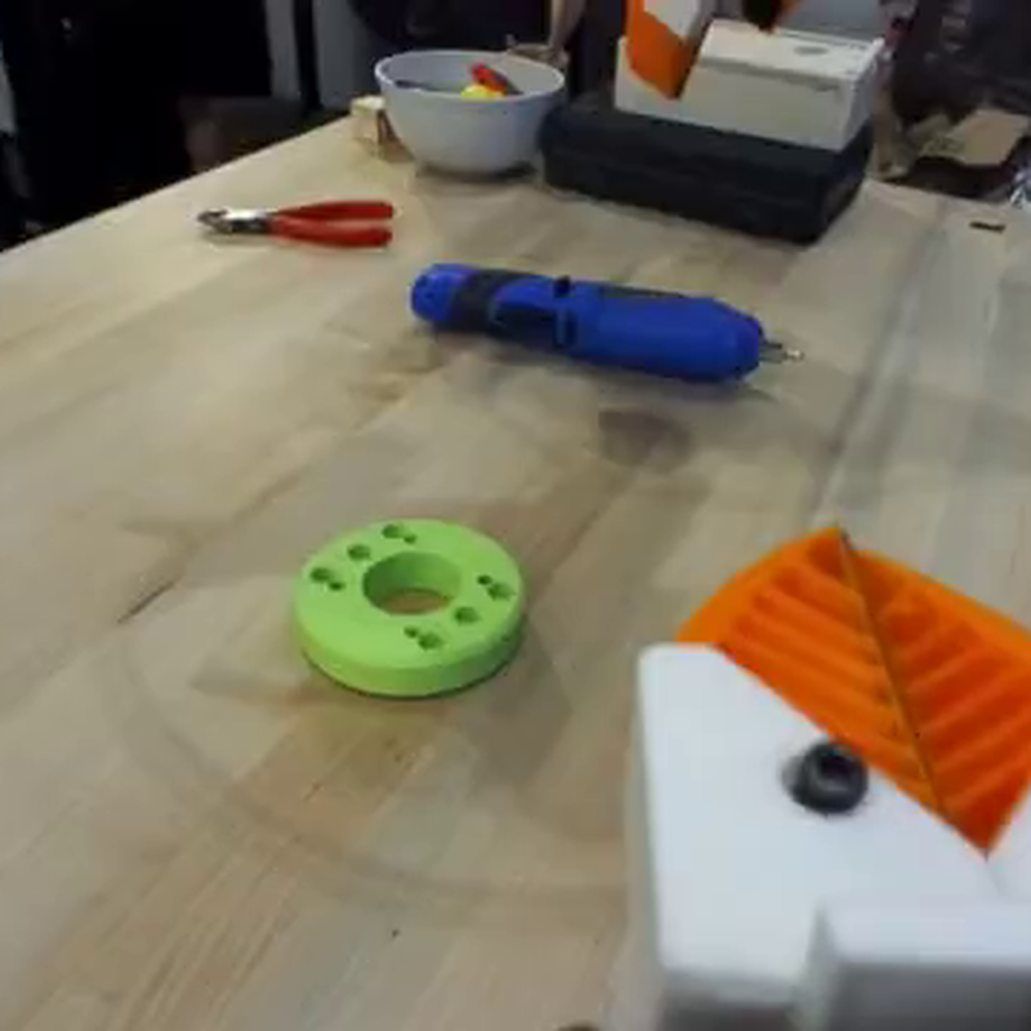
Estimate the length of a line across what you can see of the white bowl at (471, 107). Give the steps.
Actual size ≈ 12.2 cm
Edge pixels: (385, 106), (545, 118)
Size in the image = sqrt((545 - 385)^2 + (118 - 106)^2) = 160 px
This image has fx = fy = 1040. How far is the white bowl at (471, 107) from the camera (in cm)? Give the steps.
Depth = focal length * actual size / size in the image = 1040 * 12.2 / 160 = 79.3 cm
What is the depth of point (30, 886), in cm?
30.7
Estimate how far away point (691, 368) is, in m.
0.573
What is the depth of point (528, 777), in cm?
35.5
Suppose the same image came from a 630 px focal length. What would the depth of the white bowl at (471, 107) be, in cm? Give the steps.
Depth = focal length * actual size / size in the image = 630 * 12.2 / 160 = 48.0 cm
